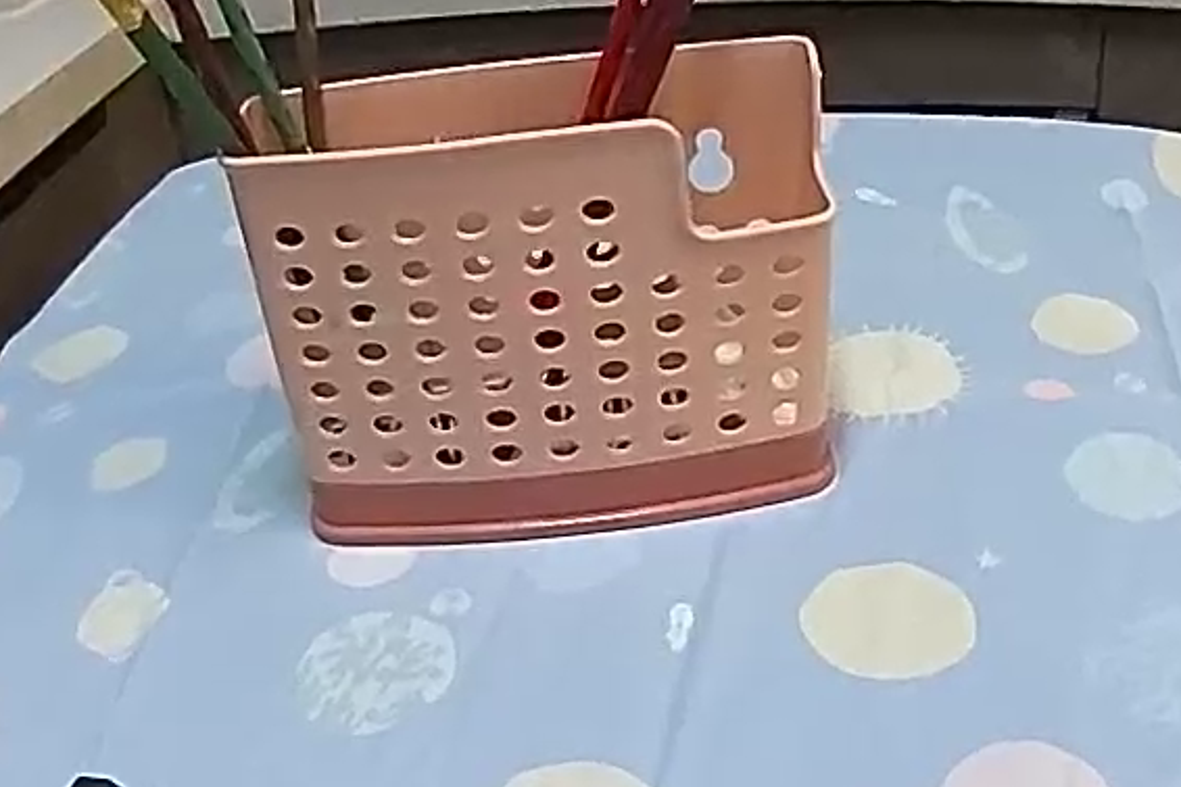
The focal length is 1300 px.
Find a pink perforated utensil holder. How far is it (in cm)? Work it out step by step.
Position in the image: (531, 322)
Edge pixels: (267, 325), (829, 267)
Apparent span = √((829 - 267)² + (325 - 267)²) = 565 px
Real span ≈ 16.6 cm
Depth = focal length × real span / apparent span = 1300 × 16.6 / 565 = 38.2 cm
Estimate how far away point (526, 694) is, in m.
0.381
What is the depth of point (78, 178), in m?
0.785
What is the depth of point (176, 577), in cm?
42.8
